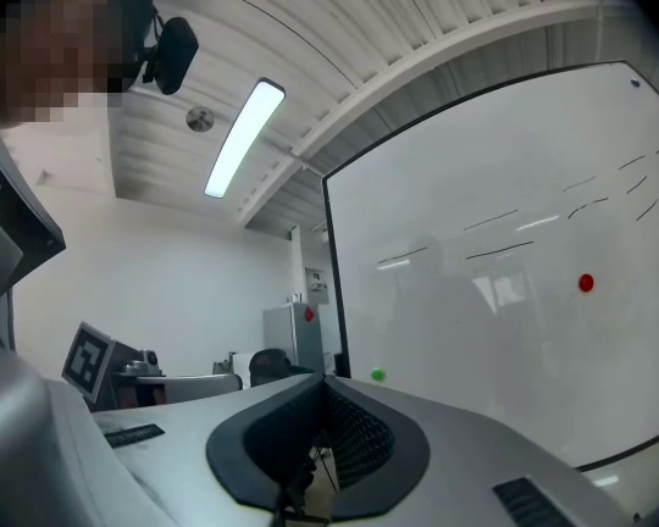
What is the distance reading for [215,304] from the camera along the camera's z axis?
7.160 feet

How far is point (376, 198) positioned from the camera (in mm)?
531

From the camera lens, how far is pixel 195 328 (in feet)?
6.226

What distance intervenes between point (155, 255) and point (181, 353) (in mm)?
1254

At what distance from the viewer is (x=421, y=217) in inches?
17.06

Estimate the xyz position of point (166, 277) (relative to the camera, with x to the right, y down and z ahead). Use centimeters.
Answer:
(-201.7, 13.6, 184.4)

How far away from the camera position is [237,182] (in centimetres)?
225.1

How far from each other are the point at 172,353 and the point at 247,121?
245.6 cm

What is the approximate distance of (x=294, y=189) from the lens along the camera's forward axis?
8.714 feet

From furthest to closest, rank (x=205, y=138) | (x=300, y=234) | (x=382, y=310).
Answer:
(x=300, y=234) → (x=205, y=138) → (x=382, y=310)

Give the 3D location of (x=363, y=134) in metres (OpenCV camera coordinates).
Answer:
(0.384, -1.480, 1.903)

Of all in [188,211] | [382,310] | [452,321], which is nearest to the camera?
[452,321]

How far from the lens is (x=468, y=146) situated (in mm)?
376

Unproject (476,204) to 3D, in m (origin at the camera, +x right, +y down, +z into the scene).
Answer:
(0.332, -0.140, 0.352)

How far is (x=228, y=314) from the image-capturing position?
7.428ft

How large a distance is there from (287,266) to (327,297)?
0.954 m

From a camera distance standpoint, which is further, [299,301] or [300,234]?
[300,234]

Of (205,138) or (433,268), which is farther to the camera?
(205,138)

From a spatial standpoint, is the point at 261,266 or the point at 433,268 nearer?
the point at 433,268

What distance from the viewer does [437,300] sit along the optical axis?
1.224ft

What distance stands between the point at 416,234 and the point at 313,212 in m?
3.010

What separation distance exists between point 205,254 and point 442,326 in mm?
2796

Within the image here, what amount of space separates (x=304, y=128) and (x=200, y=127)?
1.034 metres
